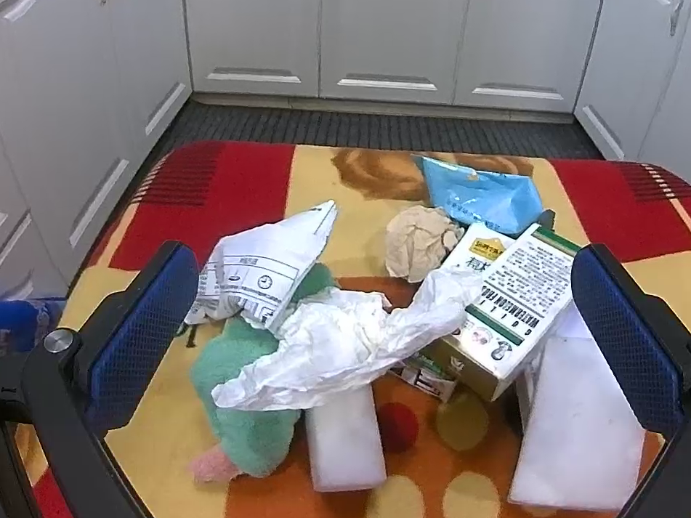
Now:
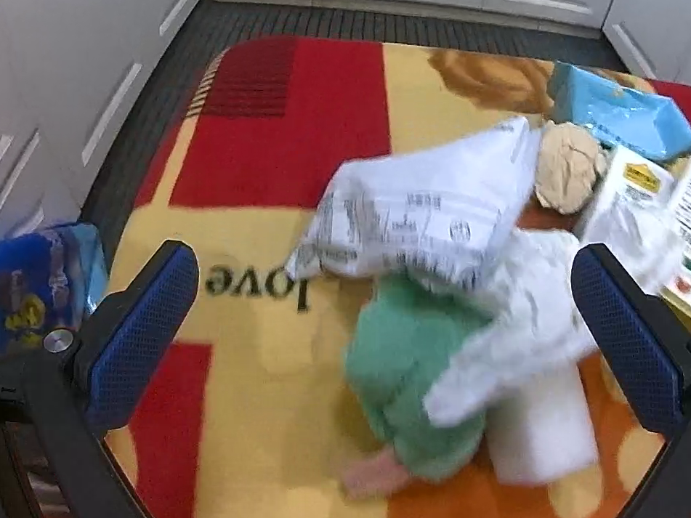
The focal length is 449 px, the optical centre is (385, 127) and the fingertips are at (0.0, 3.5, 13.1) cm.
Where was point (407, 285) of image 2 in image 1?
[242, 324]
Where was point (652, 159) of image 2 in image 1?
[504, 233]
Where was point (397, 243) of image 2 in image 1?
[229, 292]
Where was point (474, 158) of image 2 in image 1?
[286, 231]
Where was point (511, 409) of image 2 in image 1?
[309, 423]
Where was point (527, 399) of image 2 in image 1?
[318, 416]
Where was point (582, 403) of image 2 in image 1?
[373, 429]
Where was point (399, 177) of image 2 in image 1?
[240, 245]
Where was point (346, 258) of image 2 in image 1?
[214, 306]
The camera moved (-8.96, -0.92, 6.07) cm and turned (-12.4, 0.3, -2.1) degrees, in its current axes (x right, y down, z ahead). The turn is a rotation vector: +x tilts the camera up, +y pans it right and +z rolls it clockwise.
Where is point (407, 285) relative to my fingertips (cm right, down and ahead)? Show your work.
Same point in image 1: (242, 324)
Lens distortion: too large to triangulate
Depth: about 17.3 cm
Right of the camera: about 0.9 cm
Down from the camera: about 6.4 cm
Offset = (right, down, depth) - fingertips = (0.9, 6.4, 17.3) - (0.0, 3.5, 13.1) = (0.9, 2.9, 4.2) cm
If I closed now, would that point be between the fingertips? no
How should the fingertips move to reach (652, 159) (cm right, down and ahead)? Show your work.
Same point in image 1: (504, 233)
Lens distortion: too large to triangulate
Depth: about 25.3 cm
Right of the camera: about 17.3 cm
Down from the camera: about 2.1 cm
Offset = (right, down, depth) - fingertips = (17.3, 2.1, 25.3) - (0.0, 3.5, 13.1) = (17.3, -1.4, 12.2) cm
If I closed now, would that point be between the fingertips? no
